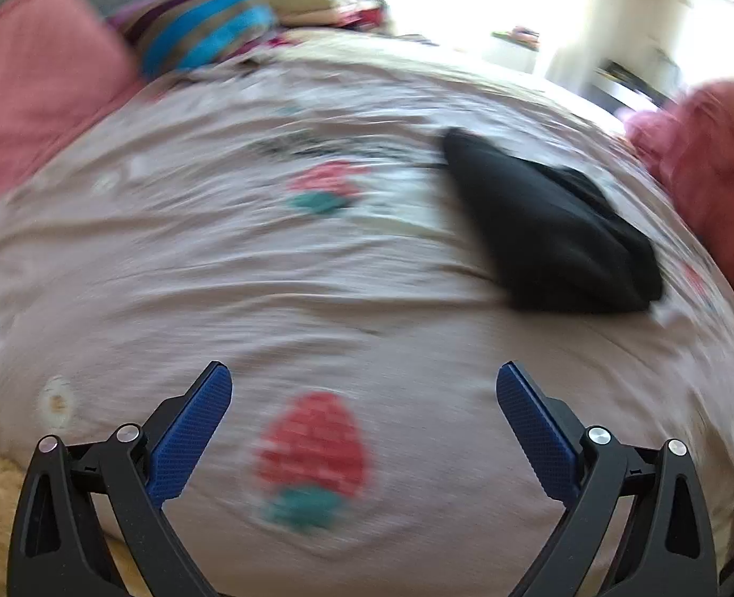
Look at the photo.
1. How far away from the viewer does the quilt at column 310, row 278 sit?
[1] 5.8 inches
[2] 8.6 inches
2
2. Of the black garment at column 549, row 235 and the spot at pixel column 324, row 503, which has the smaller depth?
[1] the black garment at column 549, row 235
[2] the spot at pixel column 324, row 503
2
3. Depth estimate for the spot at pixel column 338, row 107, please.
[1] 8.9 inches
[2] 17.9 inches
2
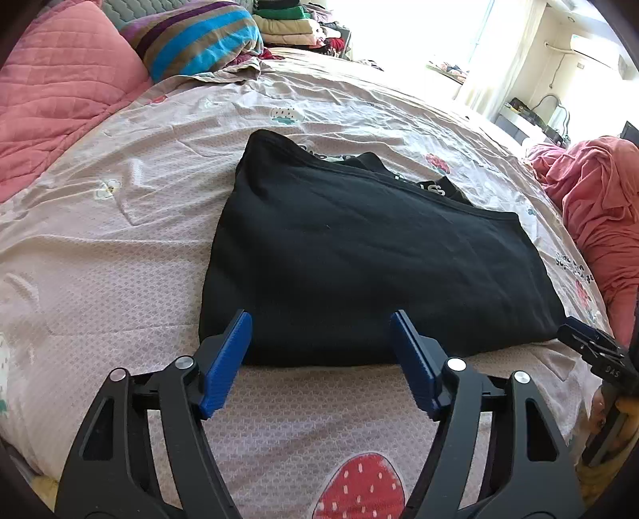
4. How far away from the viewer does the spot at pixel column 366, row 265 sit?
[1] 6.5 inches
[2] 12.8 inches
1
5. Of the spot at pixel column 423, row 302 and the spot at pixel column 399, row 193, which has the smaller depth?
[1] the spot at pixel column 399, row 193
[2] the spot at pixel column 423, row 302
2
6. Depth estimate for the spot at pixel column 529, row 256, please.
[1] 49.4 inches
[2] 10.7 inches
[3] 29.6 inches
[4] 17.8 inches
2
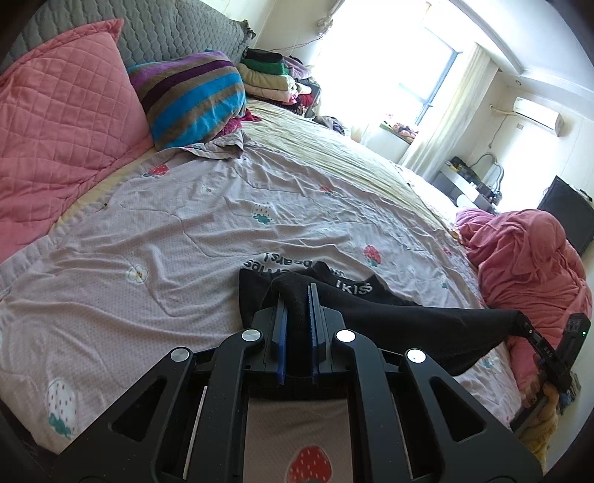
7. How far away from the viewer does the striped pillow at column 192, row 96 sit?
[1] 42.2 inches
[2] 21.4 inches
2
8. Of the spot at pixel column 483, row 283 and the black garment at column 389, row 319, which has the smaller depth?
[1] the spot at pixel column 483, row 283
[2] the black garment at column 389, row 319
2
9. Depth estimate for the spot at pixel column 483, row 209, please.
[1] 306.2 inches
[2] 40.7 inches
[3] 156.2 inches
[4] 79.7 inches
4
